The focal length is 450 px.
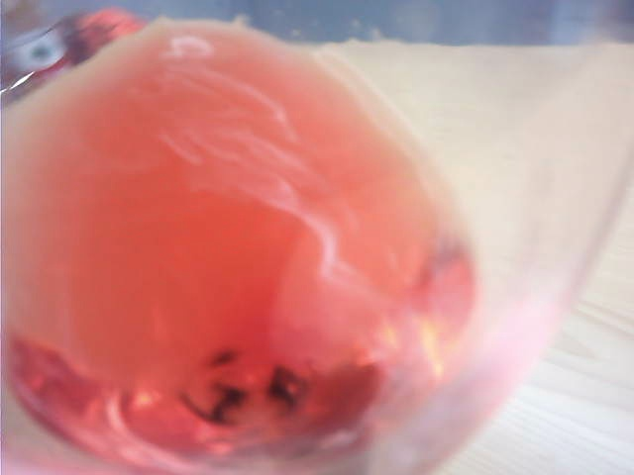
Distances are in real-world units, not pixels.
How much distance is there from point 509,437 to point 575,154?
26.8 cm

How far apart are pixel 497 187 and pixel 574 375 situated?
0.17 meters

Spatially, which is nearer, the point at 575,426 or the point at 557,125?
the point at 575,426

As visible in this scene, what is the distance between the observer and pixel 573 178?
1.200 ft

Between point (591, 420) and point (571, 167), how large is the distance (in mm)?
224

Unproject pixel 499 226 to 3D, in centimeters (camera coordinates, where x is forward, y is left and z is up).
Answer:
(33.4, -13.1, 0.7)

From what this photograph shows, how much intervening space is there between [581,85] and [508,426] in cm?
39.6

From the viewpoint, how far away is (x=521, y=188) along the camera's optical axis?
1.197 ft

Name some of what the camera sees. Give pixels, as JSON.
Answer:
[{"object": "goblet", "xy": [228, 246]}]

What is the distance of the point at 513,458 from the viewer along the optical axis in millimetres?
222

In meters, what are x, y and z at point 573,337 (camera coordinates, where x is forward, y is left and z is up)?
(0.267, -0.147, -0.060)

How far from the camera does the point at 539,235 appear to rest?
0.32 m

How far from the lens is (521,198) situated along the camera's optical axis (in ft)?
1.16

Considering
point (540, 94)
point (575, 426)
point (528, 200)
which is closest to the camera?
point (575, 426)

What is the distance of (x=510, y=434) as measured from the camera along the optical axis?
0.23 m

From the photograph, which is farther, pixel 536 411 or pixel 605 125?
pixel 605 125

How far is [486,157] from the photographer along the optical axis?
411mm

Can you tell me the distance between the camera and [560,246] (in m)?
0.31
